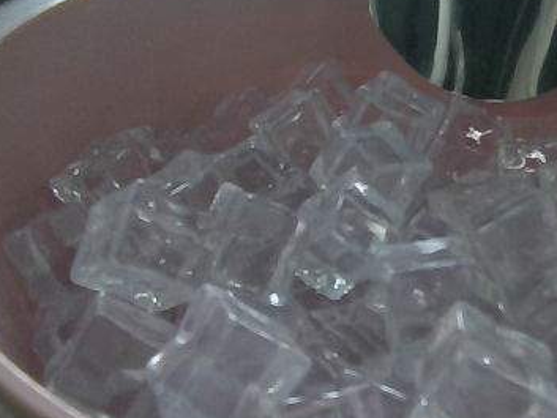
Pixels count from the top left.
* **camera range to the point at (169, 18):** 23 cm
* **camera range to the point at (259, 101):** 24 cm
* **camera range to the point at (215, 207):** 19 cm
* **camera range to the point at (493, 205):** 18 cm
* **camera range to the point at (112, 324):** 16 cm
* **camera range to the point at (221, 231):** 19 cm
